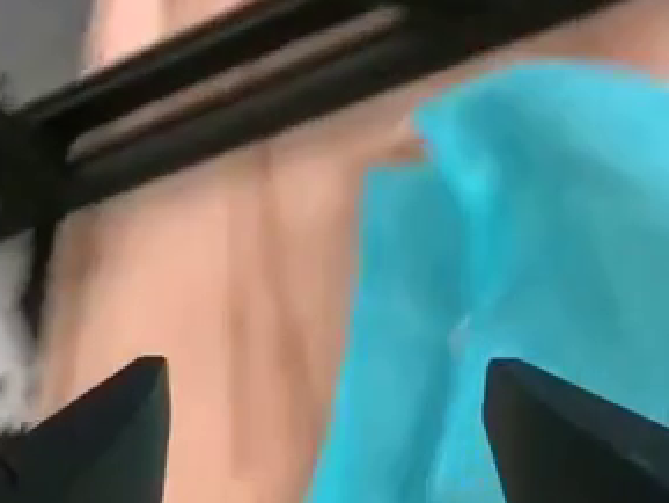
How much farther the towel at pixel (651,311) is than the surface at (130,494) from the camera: 137 mm.
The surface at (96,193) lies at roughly 362 mm from the camera.
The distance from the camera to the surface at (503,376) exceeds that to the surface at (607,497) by 25 mm.
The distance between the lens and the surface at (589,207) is 238 mm.
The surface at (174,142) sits 346 mm from the camera.
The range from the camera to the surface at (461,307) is 252 mm.
